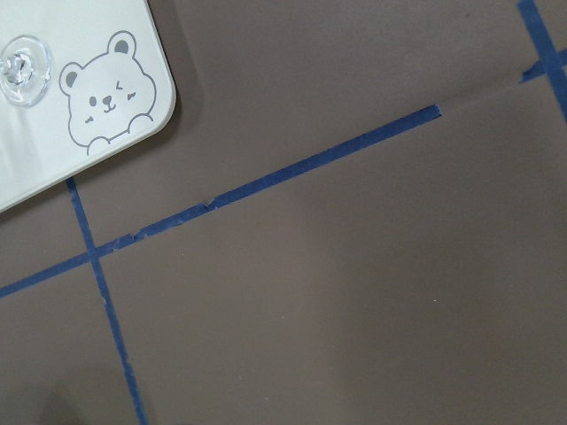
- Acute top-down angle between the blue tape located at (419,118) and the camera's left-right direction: 20 deg
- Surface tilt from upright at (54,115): 89 deg
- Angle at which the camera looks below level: 71 deg
